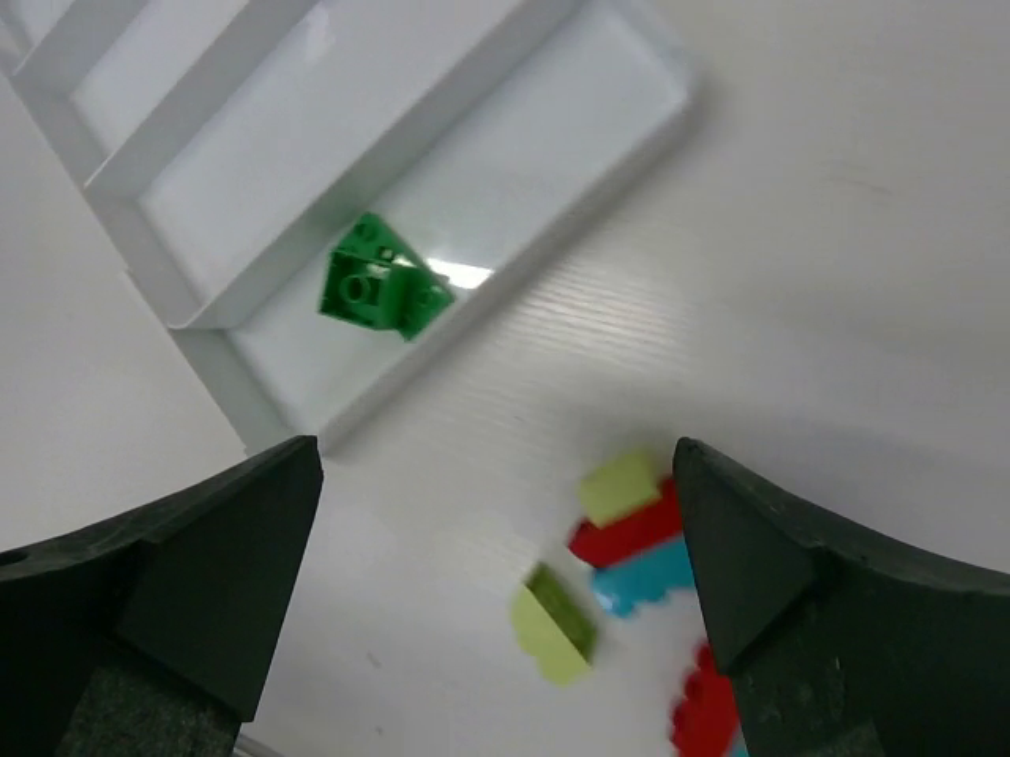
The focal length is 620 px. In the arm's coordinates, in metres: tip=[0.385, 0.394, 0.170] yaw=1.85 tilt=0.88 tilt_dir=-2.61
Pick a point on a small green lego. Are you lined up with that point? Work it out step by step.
Small green lego: pixel (622, 484)
Going straight down, the gripper lands at: (603, 405)
Gap right in the image ≈ 0.014 m
Gap up in the image ≈ -0.031 m
Image right, in the arm's axes = (cos(yaw), sin(yaw)) = (cos(1.85), sin(1.85)) = (-0.276, 0.961)
Image up, in the arm's axes = (-sin(yaw), cos(yaw)) = (-0.961, -0.276)
Move = gap right × image right + gap up × image up = 0.014 × (-0.276, 0.961) + (-0.031) × (-0.961, -0.276) = (0.026, 0.022) m
New position = tip + move = (0.385, 0.394) + (0.026, 0.022) = (0.411, 0.416) m
Length of the move = √(0.026² + 0.022²) = 0.034 m
Lined up (within 0.02 m)? 0.034 ≥ 0.02, so no
